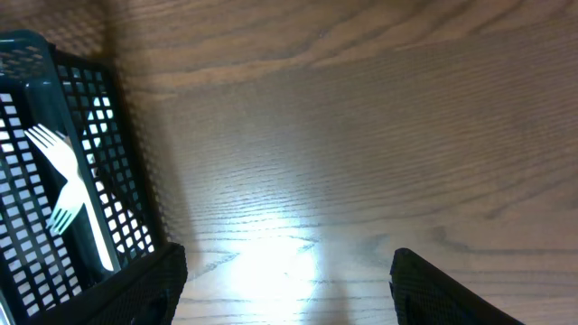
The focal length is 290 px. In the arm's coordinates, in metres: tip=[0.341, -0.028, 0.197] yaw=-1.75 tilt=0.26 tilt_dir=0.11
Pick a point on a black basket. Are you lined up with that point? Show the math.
Black basket: pixel (59, 90)
Going straight down, the gripper lands at: (303, 159)
Offset right in the picture ≈ -0.186 m
Offset up in the picture ≈ 0.065 m
Picture right, in the arm's axes = (cos(yaw), sin(yaw)) = (cos(-1.75), sin(-1.75)) = (-0.178, -0.984)
Picture up, in the arm's axes = (-sin(yaw), cos(yaw)) = (0.984, -0.178)
Move = offset right · picture right + offset up · picture up = -0.186 · (-0.178, -0.984) + 0.065 · (0.984, -0.178) = (0.097, 0.171) m
New position = tip + move = (0.341, -0.028) + (0.097, 0.171) = (0.438, 0.143) m
Length of the move = √(0.097² + 0.171²) = 0.197 m
Lined up (within 0.02 m)? 0.197 ≥ 0.02, so no
